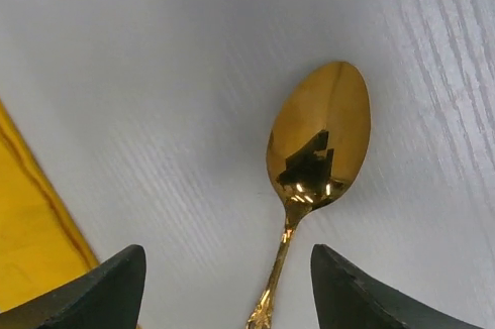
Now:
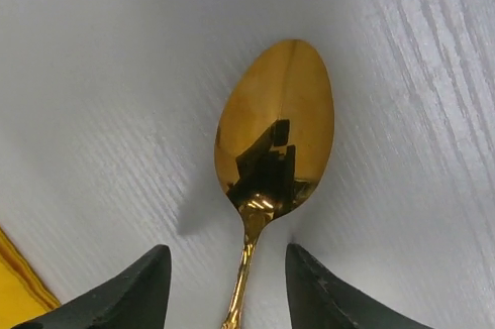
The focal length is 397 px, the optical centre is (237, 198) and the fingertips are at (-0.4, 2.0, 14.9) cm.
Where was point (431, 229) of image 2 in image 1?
[448, 227]
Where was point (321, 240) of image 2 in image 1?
[351, 231]
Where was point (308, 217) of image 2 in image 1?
[341, 210]
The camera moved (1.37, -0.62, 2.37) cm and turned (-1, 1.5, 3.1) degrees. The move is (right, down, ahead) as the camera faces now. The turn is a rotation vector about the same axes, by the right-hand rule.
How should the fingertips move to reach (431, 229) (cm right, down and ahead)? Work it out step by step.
Same point in image 1: (448, 227)
Lens distortion: small
Corrected for the turn = (448, 227) rotated by (1, -1.5, -3.1) degrees = (436, 209)
Shift in y = 209 - 229 = -20 px
Pixels from centre = 209 - 198 = 11 px
Depth = (focal length · move down - pixels from centre · move ahead) / shift = (397 · (-0.62) - 11 · 2.37) / (-20) = (-246.14 - 26.07) / (-20) = -272.21 / (-20) = 13.6 cm
Right of the camera = (x - centre x) · depth / focal length = (431 - 237) · 13.6 / 397 = 6.6 cm
Down from the camera = (y - centre y) · depth / focal length = (229 - 198) · 13.6 / 397 = 1.1 cm
From the fingertips = (right, down, depth) - fingertips = (6.6, 1.1, 13.6) - (-0.4, 2.0, 14.9) = (7.0, -0.9, -1.3) cm
Would the fingertips close on that exact spot? no
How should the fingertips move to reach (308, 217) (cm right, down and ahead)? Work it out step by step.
Same point in image 1: (341, 210)
Lens distortion: small
Corrected for the turn = (341, 210) rotated by (1, -1.5, -3.1) degrees = (330, 198)
Shift in x = 330 - 308 = 22 px
Pixels from centre = 330 - 237 = 93 px
Depth = (focal length · move right - pixels from centre · move ahead) / shift = (397 · 1.37 - 93 · 2.37) / 22 = (543.89 - 220.41) / 22 = 323.48 / 22 = 14.7 cm
Right of the camera = (x - centre x) · depth / focal length = (308 - 237) · 14.7 / 397 = 2.6 cm
Down from the camera = (y - centre y) · depth / focal length = (217 - 198) · 14.7 / 397 = 0.7 cm
From the fingertips = (right, down, depth) - fingertips = (2.6, 0.7, 14.7) - (-0.4, 2.0, 14.9) = (3.0, -1.3, -0.2) cm
Would the fingertips close on that exact spot? maybe
